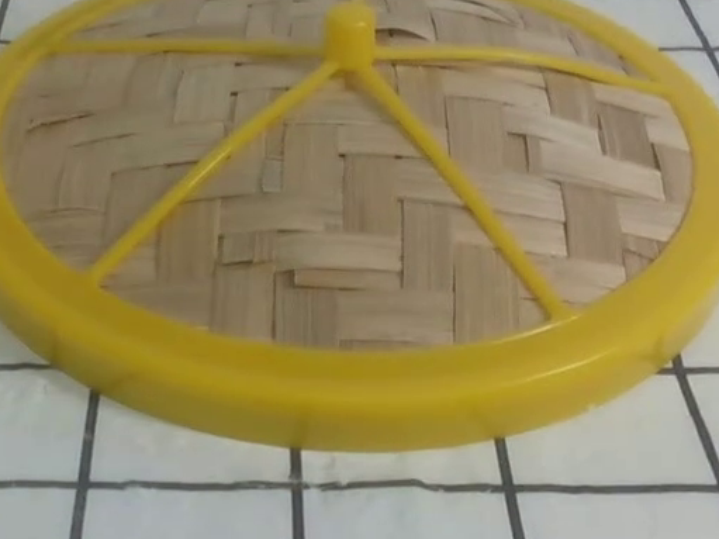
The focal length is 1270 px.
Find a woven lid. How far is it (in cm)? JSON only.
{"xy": [327, 252], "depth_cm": 30.6}
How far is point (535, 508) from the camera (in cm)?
28.3
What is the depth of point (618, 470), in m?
0.292
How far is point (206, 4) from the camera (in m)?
0.403
